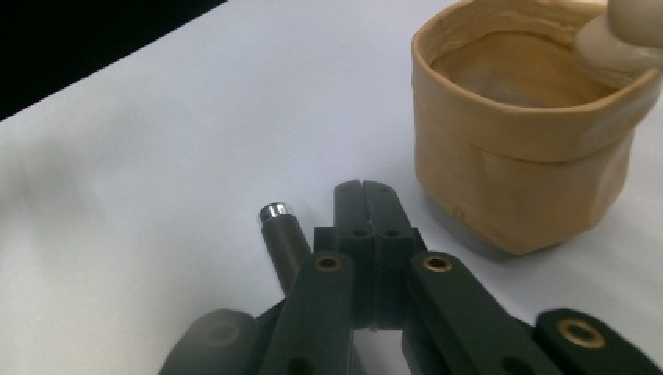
Q1. Can you see a pot? (yes/no)
A1. yes

Q2. is point (524, 267) closer than 3 in to the camera
(yes/no)
A2. no

